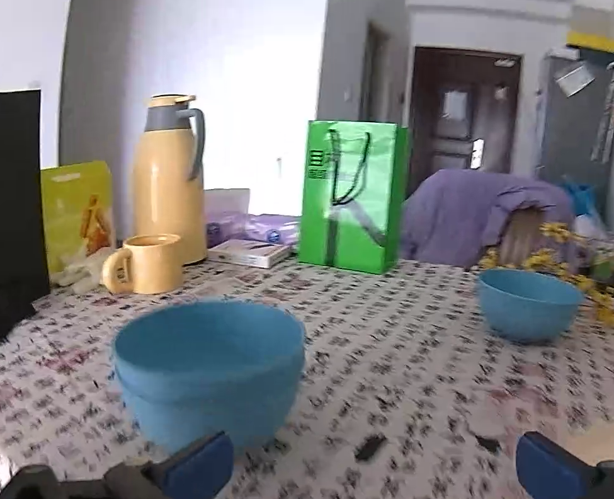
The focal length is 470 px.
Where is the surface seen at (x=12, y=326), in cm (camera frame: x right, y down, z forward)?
(-40.8, 8.5, 54.4)

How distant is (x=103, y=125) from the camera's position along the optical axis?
3862 millimetres

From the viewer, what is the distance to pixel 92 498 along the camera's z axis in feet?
0.248

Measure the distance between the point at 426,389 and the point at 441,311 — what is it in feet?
0.775

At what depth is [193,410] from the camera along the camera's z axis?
10.72 inches

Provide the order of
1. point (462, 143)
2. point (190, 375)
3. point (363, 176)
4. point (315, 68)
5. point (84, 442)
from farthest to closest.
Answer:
point (462, 143) → point (315, 68) → point (363, 176) → point (84, 442) → point (190, 375)

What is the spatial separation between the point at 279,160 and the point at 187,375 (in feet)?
9.804

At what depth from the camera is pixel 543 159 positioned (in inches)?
114.12

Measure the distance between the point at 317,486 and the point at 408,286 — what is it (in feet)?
1.620

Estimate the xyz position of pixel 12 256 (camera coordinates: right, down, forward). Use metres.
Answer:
(-0.441, -0.009, 0.600)

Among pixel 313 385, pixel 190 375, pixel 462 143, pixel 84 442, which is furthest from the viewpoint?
pixel 462 143

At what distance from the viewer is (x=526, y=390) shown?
1.391ft

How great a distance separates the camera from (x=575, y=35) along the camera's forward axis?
2749 millimetres

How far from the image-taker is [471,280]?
815mm

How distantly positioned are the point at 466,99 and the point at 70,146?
4.019 metres

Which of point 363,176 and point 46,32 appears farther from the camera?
point 46,32

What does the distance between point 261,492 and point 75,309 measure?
18.01 inches

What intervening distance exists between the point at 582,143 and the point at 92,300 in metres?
3.085

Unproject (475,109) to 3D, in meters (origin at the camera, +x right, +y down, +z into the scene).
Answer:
(1.717, -1.529, 4.591)

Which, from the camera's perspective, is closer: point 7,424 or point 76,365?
point 7,424

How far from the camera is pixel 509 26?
13.757 feet

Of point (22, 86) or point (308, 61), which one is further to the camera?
point (308, 61)

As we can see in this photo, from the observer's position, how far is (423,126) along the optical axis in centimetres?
486.9
